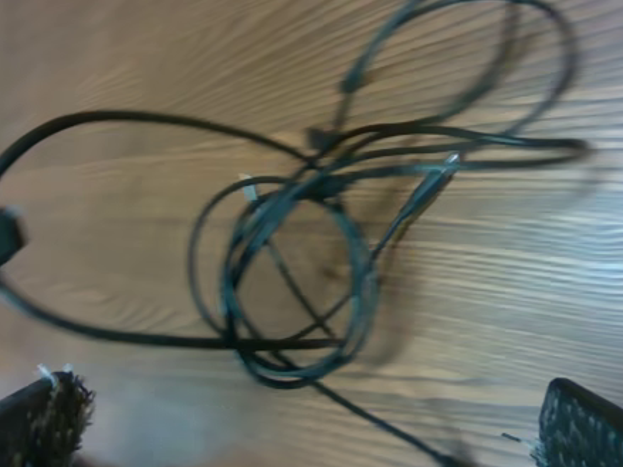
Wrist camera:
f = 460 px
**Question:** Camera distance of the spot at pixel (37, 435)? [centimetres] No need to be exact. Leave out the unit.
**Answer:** 8

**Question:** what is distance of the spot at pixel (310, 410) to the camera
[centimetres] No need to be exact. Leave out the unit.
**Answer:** 34

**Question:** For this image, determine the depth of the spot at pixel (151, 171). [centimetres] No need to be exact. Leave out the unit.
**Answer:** 51

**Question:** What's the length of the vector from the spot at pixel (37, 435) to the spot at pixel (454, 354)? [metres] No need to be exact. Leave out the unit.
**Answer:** 0.24

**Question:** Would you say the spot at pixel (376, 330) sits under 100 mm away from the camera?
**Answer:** No.

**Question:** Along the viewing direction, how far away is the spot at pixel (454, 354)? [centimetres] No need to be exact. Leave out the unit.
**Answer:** 27

